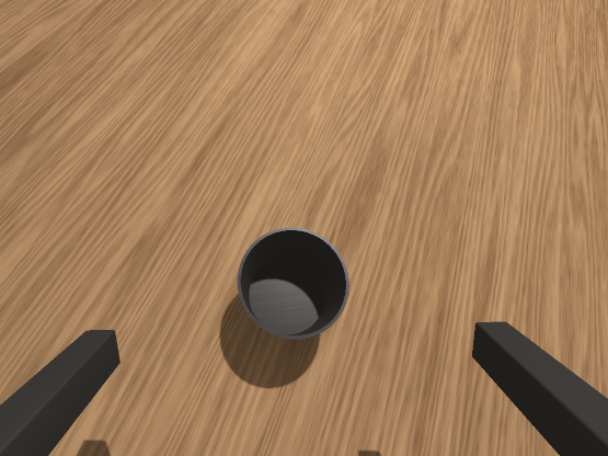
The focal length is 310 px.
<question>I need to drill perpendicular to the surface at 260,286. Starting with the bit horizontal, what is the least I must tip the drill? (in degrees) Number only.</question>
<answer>90</answer>
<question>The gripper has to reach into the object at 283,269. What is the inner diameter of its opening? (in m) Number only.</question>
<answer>0.05</answer>
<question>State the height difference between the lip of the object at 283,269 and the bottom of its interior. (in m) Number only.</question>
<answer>0.03</answer>
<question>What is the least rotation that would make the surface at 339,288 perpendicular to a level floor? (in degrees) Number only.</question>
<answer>5</answer>
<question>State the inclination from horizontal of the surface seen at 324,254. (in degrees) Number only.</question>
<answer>85</answer>
